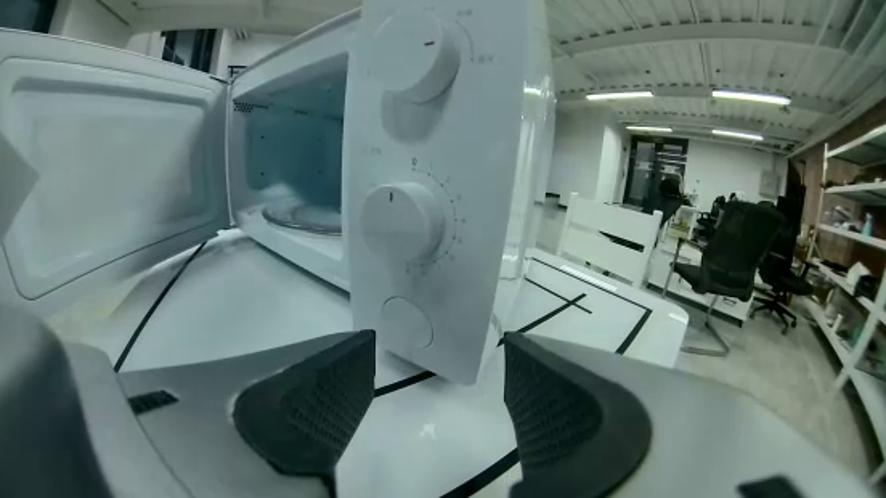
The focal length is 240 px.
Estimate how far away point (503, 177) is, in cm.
9.3
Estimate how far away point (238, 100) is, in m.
0.29
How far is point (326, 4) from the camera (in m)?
2.33
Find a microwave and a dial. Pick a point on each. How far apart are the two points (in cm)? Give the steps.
Microwave: pixel (377, 151), depth ≈ 11.9 cm
Dial: pixel (403, 217), depth ≈ 10.3 cm
Offset in the image plane ≈ 3.7 cm
Depth offset = 11.9 − 10.3 = 1.6 cm
Distance = √(offset in the image plane² + depth offset²) = √(3.7² + 1.6²) = 4.0 cm
